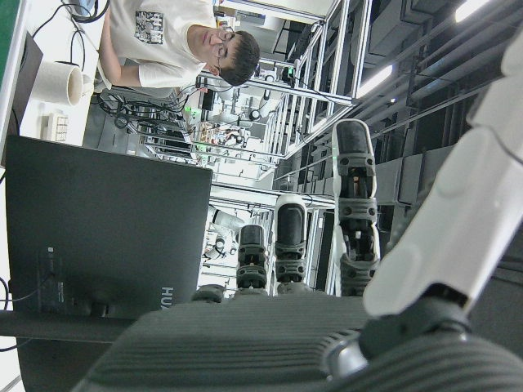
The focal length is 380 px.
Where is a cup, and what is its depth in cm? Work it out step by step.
Position in the image: (59, 82)
Endpoints: (55, 102), (61, 62)
Apparent size = √((61 - 55)² + (102 - 62)²) = 40 px
Actual size ≈ 8.4 cm
Depth = focal length × actual size / apparent size = 380 × 8.4 / 40 = 79.8 cm
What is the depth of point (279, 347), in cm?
7.9
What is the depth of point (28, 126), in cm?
81.5
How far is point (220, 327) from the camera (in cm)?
8.7
